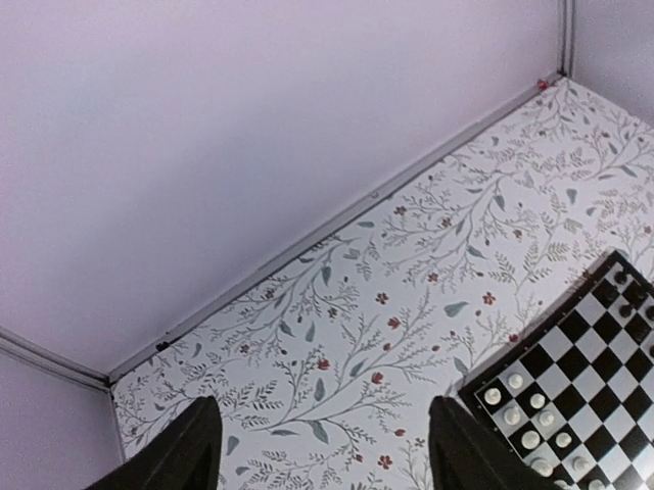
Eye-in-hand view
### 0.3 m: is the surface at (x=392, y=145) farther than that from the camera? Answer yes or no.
Yes.

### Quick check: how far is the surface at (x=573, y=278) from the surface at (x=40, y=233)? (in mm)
About 692 mm apart.

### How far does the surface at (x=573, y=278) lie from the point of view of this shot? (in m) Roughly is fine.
0.37 m or so.

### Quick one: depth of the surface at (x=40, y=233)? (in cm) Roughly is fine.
That's 35 cm.

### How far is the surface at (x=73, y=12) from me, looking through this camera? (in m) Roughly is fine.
It's roughly 0.23 m from the lens.

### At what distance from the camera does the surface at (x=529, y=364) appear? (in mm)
Estimated at 327 mm.

